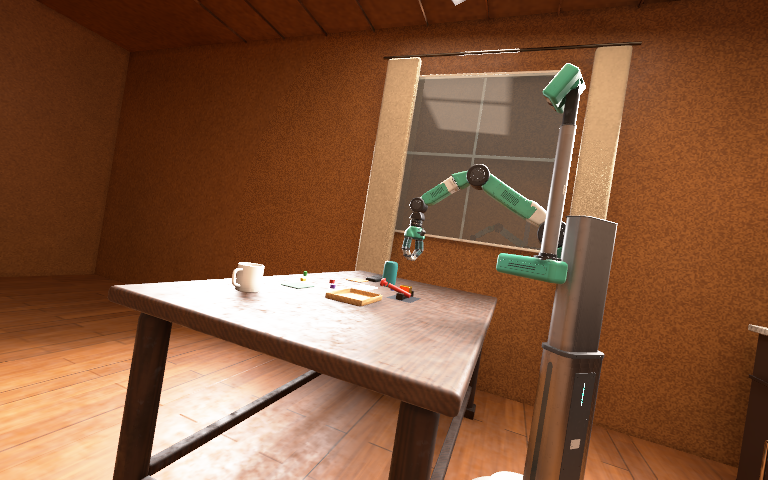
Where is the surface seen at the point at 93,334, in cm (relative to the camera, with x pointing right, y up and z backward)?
(-218.4, -71.0, -249.6)

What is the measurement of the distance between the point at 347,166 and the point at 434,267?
1.253m

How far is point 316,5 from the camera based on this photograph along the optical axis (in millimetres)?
2922

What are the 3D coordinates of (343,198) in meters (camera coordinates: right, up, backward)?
(-0.382, 0.391, -3.132)

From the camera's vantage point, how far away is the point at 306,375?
75.21 inches

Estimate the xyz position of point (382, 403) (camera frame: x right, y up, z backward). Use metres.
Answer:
(-0.010, -1.054, -2.141)

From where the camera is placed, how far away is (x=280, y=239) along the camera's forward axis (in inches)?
132.39

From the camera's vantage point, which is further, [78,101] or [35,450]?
[78,101]

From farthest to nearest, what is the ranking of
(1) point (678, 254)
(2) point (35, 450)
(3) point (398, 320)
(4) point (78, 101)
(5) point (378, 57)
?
(4) point (78, 101) > (5) point (378, 57) > (1) point (678, 254) > (2) point (35, 450) > (3) point (398, 320)

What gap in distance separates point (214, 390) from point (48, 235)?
11.987 ft

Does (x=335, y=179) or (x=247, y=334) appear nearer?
(x=247, y=334)

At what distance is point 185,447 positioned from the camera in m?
1.188

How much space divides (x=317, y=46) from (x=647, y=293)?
3544 mm

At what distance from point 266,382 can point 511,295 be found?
1.862 meters

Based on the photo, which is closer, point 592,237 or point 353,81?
point 592,237

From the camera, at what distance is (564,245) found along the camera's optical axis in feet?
3.914

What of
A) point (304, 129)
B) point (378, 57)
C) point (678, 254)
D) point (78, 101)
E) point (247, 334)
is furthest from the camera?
point (78, 101)

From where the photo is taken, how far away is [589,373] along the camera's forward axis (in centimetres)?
115.4

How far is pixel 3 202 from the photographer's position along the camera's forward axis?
139.17 inches

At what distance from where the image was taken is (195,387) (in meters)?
1.975

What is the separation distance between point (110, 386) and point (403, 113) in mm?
2702

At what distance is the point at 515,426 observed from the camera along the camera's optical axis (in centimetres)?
211.6

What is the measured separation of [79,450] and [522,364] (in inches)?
100.63
